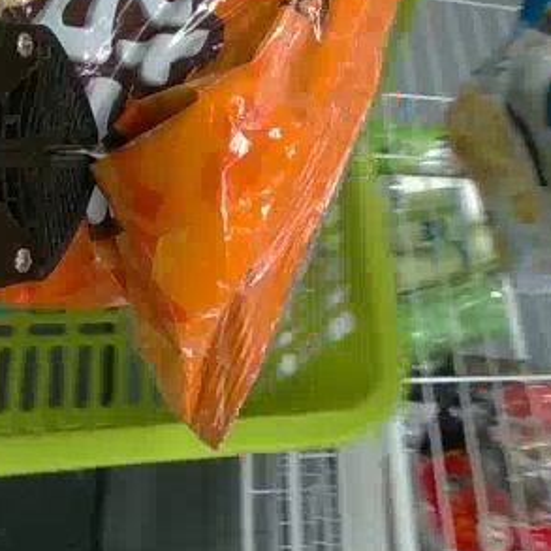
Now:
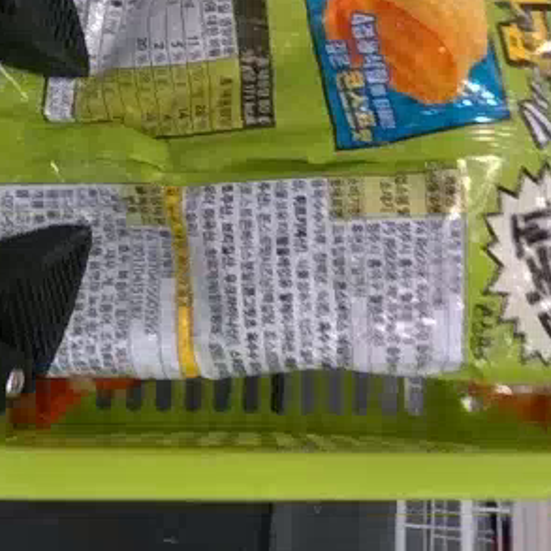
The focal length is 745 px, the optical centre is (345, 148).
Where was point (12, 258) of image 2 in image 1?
on the gripper
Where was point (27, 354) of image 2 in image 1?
on the gripper
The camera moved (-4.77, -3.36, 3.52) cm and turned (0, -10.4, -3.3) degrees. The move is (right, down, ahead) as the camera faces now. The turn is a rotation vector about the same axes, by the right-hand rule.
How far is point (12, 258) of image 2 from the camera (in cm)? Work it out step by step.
In image 1: it moves with the camera, so can't triangulate
Estimated depth: about 15.0 cm
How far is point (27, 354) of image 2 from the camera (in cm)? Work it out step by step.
In image 1: it moves with the camera, so can't triangulate
Estimated depth: about 14.9 cm
